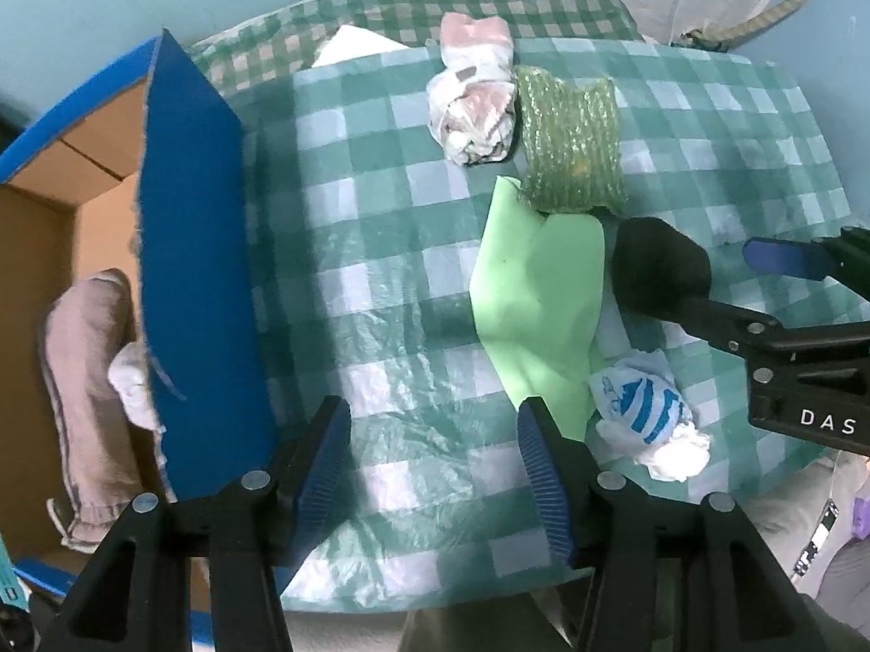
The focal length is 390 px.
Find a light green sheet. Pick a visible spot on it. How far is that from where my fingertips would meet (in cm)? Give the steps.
Where the fingertips would meet: at (430, 404), depth ≈ 13.1 cm
Light green sheet: at (535, 307), depth ≈ 21.7 cm
Ahead = object depth - fingertip depth = 21.7 - 13.1 = 8.6 cm
Right of the fingertips ≈ 5.9 cm
Down from the fingertips ≈ -3.2 cm
Distance = sqrt(ahead^2 + right^2 + down^2) = sqrt(8.6^2 + 5.9^2 + (-3.2)^2) = 10.9 cm
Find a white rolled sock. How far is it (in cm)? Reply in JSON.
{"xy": [133, 383], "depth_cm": 18.2}
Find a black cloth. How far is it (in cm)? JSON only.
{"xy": [657, 268], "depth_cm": 18.4}
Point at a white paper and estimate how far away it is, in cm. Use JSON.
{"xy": [350, 43], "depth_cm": 62.8}
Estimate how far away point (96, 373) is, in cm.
18.4
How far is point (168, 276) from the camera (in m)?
0.138
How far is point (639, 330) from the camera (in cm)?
22.2
